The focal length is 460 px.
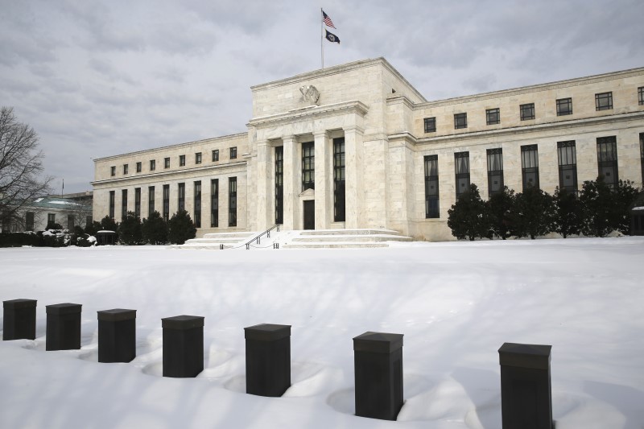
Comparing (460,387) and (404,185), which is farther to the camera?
(404,185)

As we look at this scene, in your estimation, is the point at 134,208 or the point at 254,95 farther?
the point at 134,208

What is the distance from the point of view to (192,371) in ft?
21.4

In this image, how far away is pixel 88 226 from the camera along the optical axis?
56.9 meters

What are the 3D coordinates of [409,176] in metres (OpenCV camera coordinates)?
(7.86, -3.40, 41.34)

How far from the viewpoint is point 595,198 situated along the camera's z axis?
103ft

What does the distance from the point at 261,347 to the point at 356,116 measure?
35425 millimetres

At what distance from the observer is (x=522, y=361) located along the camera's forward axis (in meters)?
4.18

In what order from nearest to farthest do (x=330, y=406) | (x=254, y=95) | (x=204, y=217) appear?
(x=330, y=406) < (x=254, y=95) < (x=204, y=217)

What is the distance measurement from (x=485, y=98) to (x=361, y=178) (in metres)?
13.3

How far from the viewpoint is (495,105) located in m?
40.8

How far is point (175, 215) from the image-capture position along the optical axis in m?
52.1

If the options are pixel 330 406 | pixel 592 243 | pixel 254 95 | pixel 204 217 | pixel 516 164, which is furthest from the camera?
pixel 204 217

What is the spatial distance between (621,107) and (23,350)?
42.1 m

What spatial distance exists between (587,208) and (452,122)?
49.2 ft

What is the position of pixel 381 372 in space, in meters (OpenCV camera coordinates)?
(0.64, 1.67, 4.87)

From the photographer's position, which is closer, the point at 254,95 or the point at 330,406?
the point at 330,406

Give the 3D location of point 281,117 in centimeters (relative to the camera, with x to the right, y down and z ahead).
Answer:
(-371, -882, 4197)

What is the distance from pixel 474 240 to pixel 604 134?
13.5 meters

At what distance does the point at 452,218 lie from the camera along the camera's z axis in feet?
119

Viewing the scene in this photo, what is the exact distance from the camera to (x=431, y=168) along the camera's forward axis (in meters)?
42.7

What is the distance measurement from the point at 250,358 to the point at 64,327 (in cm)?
424

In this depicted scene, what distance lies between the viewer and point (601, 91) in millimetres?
37281
